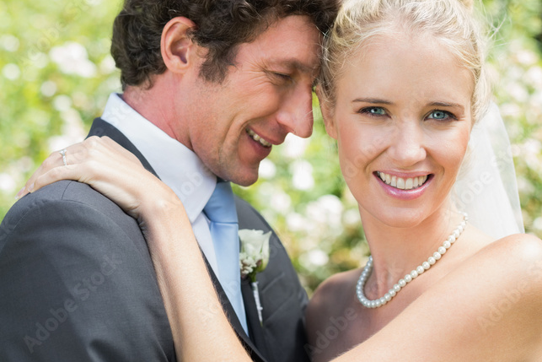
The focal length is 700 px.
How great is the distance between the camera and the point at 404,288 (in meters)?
2.40

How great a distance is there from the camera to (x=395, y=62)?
2088mm

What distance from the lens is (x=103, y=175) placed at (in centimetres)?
192

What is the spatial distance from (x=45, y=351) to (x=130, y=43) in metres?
1.18

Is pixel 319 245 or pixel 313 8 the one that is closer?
pixel 313 8

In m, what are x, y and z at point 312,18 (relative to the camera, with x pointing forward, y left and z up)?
(2.32, -0.14, 0.55)

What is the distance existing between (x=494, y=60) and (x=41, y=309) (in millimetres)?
3751

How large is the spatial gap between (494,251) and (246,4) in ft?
3.45

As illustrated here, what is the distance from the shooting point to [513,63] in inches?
174

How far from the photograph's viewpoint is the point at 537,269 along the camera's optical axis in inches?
75.4

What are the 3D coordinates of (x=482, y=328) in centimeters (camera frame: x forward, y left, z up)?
(189, -58, -40)

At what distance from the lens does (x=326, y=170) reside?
14.2 ft

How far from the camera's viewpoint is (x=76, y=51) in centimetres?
466

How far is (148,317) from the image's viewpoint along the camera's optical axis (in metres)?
1.77

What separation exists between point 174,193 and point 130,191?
14 cm

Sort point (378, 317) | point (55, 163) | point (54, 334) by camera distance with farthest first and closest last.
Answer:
point (378, 317) → point (55, 163) → point (54, 334)

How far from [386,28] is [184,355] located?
113cm

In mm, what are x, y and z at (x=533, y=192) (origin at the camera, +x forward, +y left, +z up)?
(3782, -1437, -65)

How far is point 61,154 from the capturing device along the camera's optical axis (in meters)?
2.02

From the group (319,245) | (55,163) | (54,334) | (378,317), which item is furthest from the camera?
(319,245)

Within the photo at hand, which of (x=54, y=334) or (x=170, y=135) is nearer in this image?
(x=54, y=334)

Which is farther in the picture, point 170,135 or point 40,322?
point 170,135

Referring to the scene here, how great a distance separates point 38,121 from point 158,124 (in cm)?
245
